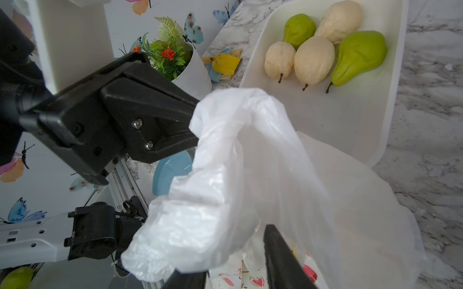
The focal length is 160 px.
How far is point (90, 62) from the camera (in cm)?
10.9
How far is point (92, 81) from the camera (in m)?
0.103
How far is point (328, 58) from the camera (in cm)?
29.3
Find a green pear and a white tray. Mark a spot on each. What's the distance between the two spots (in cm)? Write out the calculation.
Green pear: at (362, 52), depth ≈ 27.0 cm
White tray: at (344, 117), depth ≈ 29.6 cm
Offset across the image ≈ 9.9 cm
Depth offset = 29.6 - 27.0 = 2.6 cm
Distance = sqrt(offset across the image^2 + depth offset^2) = sqrt(9.9^2 + 2.6^2) = 10.2 cm
